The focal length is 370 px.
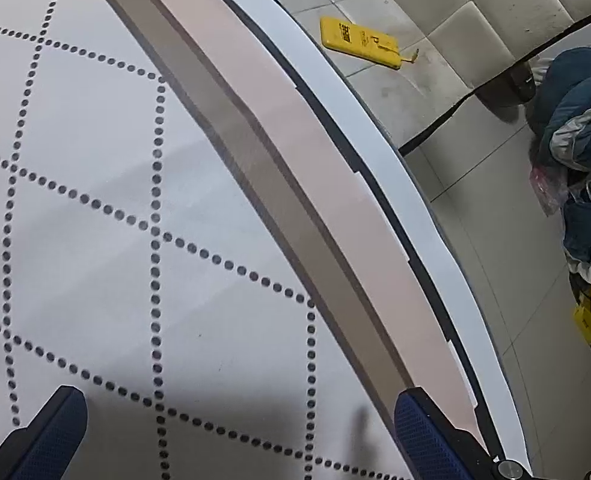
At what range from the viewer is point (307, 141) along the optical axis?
0.476ft

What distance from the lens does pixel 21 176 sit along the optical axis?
108mm

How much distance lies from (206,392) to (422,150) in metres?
1.131

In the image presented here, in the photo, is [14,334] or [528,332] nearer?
[14,334]

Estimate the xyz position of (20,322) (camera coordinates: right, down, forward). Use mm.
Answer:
(-95, 27, 101)

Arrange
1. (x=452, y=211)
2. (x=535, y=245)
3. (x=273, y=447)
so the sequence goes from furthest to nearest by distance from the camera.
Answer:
1. (x=535, y=245)
2. (x=452, y=211)
3. (x=273, y=447)

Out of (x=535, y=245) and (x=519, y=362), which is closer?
(x=519, y=362)

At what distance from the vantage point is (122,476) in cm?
10.4

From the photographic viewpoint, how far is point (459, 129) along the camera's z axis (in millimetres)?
1184

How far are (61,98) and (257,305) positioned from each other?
0.112 metres

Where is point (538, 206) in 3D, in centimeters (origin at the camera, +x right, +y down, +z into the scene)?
(102.1, -17.0, 129.9)

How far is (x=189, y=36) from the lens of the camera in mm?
137

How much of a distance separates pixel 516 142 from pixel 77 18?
5.224 feet

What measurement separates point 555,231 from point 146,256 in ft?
5.588

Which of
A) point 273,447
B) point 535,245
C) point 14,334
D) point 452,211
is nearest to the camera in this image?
point 14,334

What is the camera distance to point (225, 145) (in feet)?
0.442

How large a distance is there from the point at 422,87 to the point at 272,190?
551 millimetres

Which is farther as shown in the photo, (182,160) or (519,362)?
(519,362)

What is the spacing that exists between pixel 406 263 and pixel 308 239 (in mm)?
45

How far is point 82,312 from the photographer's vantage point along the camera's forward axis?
0.359ft

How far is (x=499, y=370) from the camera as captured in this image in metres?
0.165

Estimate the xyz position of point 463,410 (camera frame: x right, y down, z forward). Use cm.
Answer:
(8.6, 7.9, 15.5)

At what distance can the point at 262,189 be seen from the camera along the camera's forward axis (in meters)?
0.137
